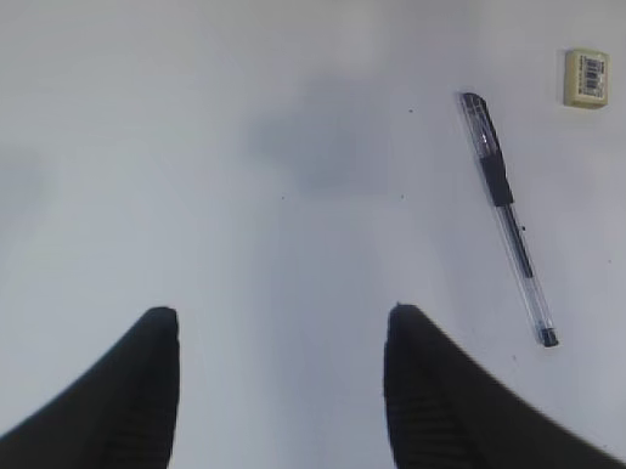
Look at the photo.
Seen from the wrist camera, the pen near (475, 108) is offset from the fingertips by 11.5 centimetres to the right.
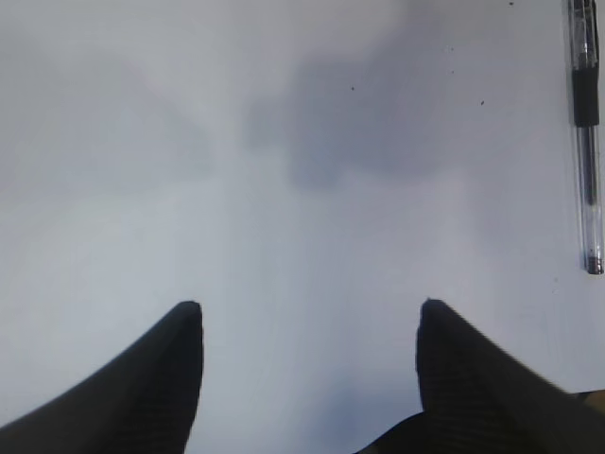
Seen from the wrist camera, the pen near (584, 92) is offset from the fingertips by 14.5 centimetres to the right.
